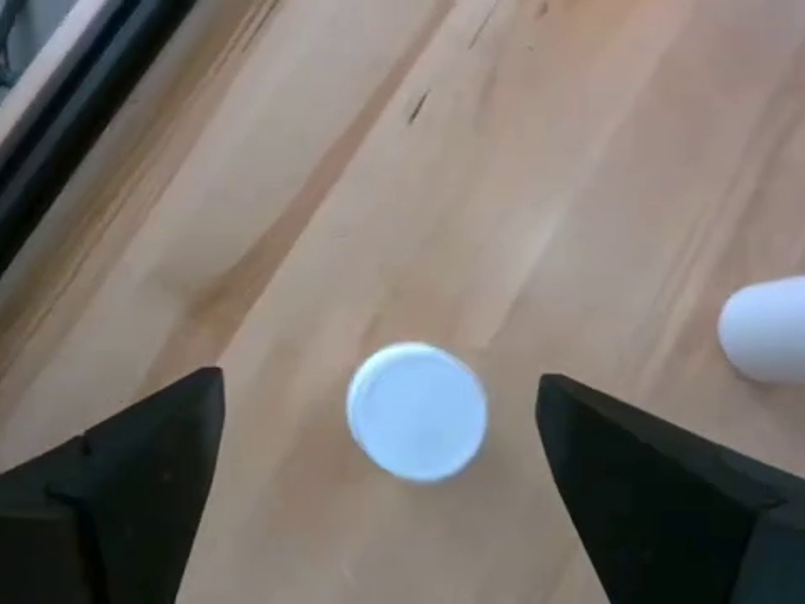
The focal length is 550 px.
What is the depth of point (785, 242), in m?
0.220
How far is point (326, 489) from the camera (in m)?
0.210
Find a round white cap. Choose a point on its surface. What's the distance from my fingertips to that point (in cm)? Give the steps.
Where the fingertips would meet: at (391, 402), depth: about 11.0 cm
Round white cap: at (416, 395), depth: about 14.4 cm
Ahead = object depth - fingertip depth = 14.4 - 11.0 = 3.4 cm
Right of the fingertips: about 1.0 cm
Down from the fingertips: about 0.4 cm
Total distance = sqrt(ahead^2 + right^2 + down^2) = sqrt(3.4^2 + 1.0^2 + 0.4^2) = 3.6 cm
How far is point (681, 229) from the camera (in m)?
0.221
